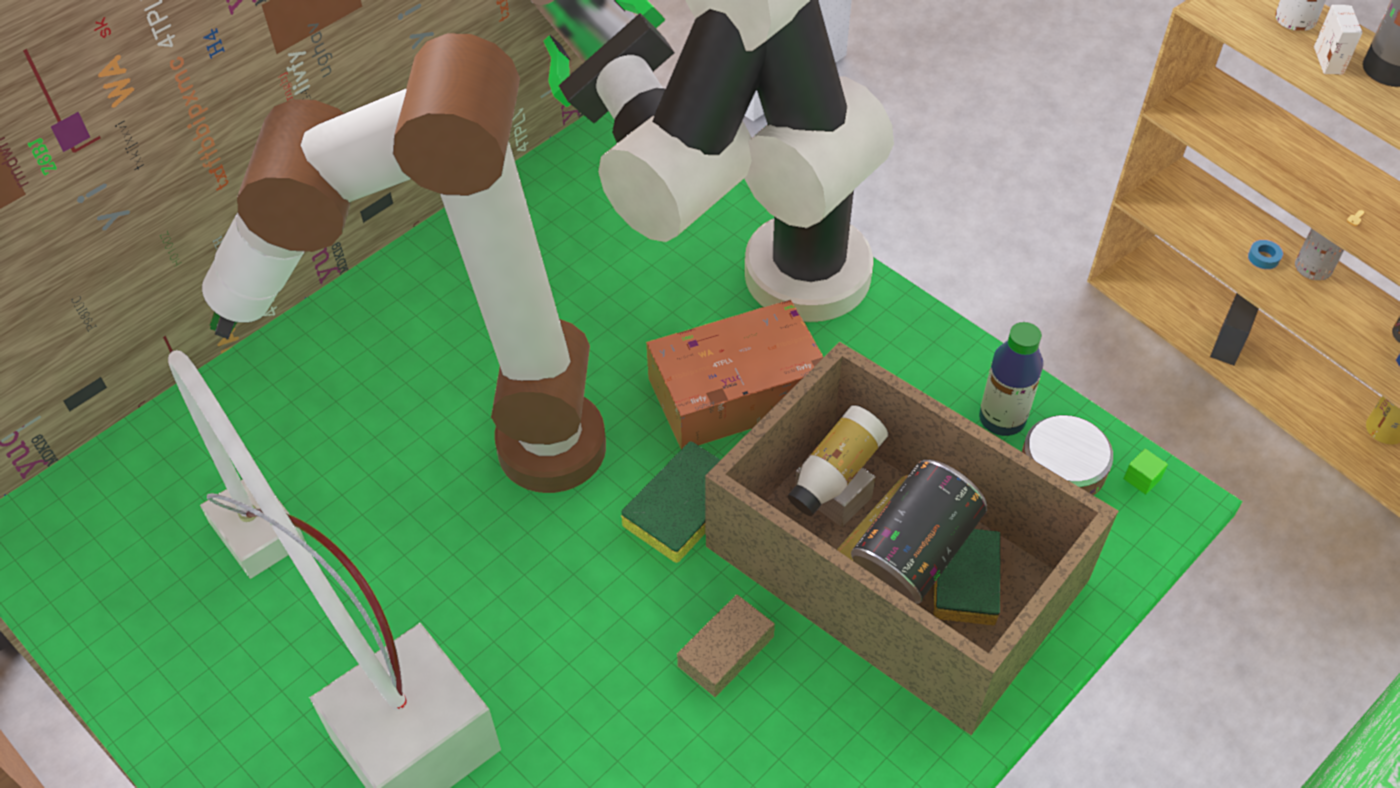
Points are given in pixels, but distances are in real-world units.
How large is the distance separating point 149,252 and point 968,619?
0.84 meters

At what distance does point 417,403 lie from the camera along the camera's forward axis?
56.59 inches

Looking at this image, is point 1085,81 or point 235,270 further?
point 1085,81

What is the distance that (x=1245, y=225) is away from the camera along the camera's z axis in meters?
2.58

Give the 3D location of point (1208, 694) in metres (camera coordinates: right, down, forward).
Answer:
(0.823, 0.486, 2.256)

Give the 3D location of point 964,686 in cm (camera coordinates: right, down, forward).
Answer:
(22.1, 24.4, 116.3)

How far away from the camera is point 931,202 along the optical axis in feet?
9.66

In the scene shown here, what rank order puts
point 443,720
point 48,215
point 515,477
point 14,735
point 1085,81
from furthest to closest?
point 1085,81 → point 14,735 → point 515,477 → point 48,215 → point 443,720

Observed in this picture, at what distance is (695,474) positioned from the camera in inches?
53.16

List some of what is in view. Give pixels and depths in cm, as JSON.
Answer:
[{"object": "can", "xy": [921, 529], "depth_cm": 119.4}, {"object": "bottle", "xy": [1012, 381], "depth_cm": 133.8}]

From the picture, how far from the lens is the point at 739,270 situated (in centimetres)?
154.7

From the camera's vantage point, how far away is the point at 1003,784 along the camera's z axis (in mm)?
2167

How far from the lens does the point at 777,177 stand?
1.37m

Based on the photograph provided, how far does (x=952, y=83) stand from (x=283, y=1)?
7.058 ft

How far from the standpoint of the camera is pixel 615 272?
60.90 inches

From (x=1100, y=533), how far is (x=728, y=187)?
487 millimetres

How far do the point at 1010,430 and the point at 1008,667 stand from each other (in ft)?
0.99

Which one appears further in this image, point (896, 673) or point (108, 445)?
point (108, 445)
